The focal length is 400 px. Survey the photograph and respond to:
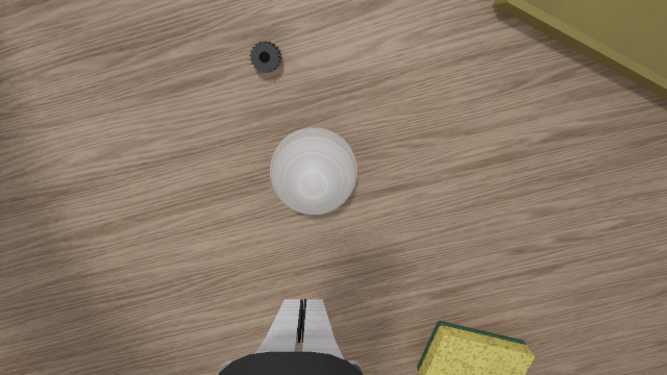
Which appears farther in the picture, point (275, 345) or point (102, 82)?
point (102, 82)

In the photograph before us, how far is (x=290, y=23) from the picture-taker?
0.303 metres

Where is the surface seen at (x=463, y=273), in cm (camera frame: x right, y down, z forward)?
(12.3, 8.2, 38.0)

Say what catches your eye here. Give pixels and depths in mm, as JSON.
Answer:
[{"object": "gear", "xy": [258, 57], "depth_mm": 291}, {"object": "ball", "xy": [313, 171], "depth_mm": 274}, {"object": "sponge", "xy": [473, 352], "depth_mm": 381}]

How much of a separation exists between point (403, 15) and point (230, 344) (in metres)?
0.340

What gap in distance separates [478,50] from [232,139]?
209mm

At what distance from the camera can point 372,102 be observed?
0.324m

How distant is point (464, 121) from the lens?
0.331 m

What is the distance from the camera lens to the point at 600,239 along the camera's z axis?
1.220ft

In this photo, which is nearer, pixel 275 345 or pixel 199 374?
pixel 275 345

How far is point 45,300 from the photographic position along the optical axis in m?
0.377

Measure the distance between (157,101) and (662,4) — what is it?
1.296ft

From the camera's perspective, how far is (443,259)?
37.4cm

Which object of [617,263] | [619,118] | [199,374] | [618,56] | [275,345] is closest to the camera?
[275,345]

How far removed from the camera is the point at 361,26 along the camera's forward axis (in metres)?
0.305

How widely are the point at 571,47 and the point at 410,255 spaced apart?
21.6 cm

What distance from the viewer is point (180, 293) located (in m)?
0.378

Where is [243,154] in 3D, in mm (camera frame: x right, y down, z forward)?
(-75, -27, 335)
